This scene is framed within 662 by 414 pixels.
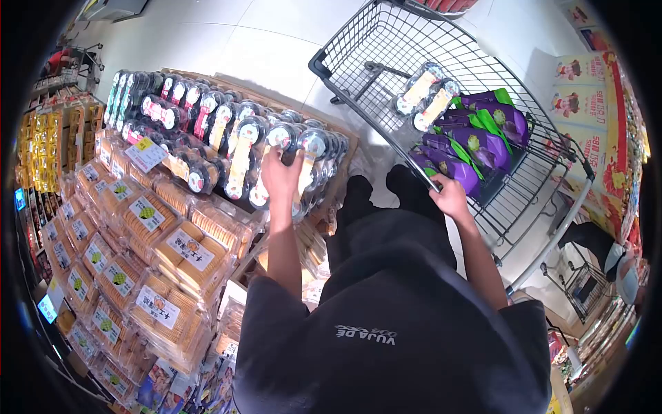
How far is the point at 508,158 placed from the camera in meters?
0.463

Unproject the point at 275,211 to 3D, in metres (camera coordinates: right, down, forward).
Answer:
(-0.122, 0.001, 0.438)

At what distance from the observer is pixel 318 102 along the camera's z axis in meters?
1.158

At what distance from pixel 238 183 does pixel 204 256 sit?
0.824 ft

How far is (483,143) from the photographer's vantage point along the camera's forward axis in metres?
0.445

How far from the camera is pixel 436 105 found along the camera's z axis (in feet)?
2.052

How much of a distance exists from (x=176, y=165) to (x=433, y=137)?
0.856 m

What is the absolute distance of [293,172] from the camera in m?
0.449

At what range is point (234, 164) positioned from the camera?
22.53 inches

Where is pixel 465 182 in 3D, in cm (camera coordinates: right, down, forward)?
(38.7, -8.1, 52.7)

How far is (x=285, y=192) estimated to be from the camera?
44.1 centimetres

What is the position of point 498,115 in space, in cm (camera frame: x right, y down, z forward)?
(50.1, -28.9, 44.4)

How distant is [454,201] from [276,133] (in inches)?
18.78

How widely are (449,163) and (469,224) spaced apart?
8.83 inches

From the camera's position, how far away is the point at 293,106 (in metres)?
1.144

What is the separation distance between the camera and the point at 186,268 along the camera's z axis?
0.382 m

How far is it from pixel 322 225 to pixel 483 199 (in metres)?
0.656
